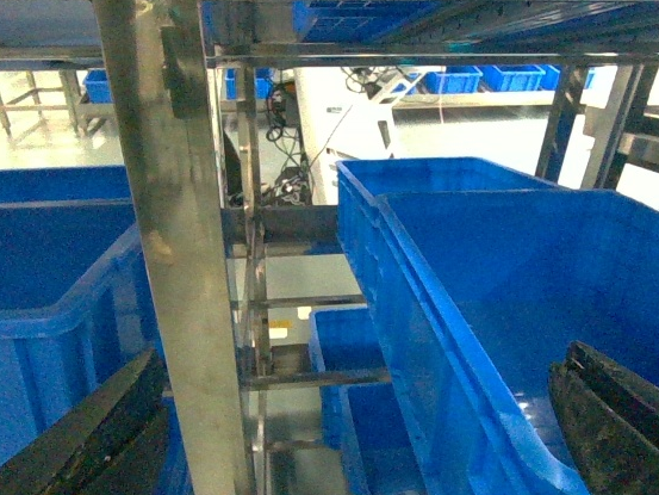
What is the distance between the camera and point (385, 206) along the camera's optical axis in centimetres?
56.1

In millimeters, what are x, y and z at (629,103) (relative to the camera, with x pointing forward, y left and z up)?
(926, -576, 277)

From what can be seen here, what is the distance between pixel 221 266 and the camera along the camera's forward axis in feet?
0.748

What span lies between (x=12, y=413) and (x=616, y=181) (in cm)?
109.4

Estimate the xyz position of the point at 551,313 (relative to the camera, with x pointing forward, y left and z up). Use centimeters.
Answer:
(64.5, -29.5, -8.8)

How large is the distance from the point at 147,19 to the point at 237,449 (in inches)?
9.53

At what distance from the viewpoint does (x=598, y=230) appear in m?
0.633

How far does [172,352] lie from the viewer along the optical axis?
0.250m

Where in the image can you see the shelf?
(169, 247)

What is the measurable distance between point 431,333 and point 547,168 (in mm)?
808

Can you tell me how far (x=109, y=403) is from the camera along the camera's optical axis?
0.080 metres

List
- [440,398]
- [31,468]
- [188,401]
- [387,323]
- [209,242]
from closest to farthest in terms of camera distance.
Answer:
[31,468] < [209,242] < [188,401] < [440,398] < [387,323]

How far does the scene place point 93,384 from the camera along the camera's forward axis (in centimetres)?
39.8

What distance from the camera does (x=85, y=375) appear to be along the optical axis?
390mm

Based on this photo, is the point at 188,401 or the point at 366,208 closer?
the point at 188,401

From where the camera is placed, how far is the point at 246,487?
1.048 feet

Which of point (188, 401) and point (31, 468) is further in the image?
point (188, 401)

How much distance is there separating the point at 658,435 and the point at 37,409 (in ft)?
1.343
